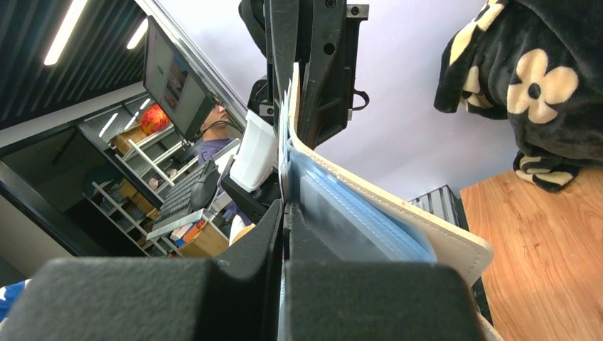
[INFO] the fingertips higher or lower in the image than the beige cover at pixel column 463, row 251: higher
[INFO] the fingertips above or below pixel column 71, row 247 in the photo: above
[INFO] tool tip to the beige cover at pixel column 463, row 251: 3.1 inches
